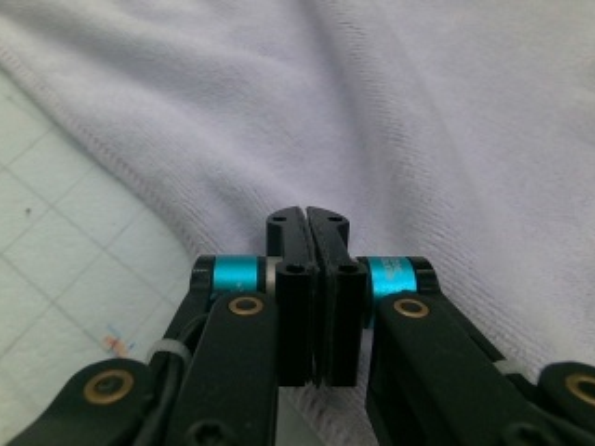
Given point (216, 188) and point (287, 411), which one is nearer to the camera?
point (287, 411)

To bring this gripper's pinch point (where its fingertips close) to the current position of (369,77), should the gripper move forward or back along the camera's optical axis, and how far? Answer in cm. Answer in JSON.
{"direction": "forward", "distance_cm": 3.1}

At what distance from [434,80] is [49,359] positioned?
0.501ft

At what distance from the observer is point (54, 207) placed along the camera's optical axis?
119mm

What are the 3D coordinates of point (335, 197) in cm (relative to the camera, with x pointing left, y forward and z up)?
(-1.0, 11.5, 0.7)

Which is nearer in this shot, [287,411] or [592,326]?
[287,411]

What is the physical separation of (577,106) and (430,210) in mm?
85

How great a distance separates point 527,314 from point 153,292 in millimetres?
94

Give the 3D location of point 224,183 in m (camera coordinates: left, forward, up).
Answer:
(0.020, 0.108, 0.011)

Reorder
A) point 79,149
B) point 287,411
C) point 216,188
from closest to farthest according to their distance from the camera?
1. point 287,411
2. point 216,188
3. point 79,149

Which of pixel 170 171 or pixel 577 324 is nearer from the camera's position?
pixel 577 324

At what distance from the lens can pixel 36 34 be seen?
15.0 cm

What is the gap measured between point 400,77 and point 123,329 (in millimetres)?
123

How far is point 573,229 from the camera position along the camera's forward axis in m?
0.128

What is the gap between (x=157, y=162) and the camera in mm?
127

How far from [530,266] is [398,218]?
0.047 metres

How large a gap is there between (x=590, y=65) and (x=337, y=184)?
0.115m

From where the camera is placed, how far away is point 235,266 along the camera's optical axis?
0.272 ft

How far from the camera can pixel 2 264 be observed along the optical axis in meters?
0.110

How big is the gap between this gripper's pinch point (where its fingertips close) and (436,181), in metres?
0.050

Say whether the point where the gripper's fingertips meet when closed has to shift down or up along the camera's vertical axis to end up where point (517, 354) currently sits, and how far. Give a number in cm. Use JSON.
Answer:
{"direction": "down", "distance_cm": 2.2}

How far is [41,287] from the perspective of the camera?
0.353 feet

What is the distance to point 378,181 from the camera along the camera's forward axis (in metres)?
0.117

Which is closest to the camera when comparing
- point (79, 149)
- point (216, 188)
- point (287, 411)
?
point (287, 411)

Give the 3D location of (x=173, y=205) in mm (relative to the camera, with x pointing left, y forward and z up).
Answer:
(37, 119, 5)

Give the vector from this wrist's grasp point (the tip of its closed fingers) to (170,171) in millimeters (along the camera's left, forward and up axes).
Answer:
(41, 12, 24)

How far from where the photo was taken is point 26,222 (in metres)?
0.116
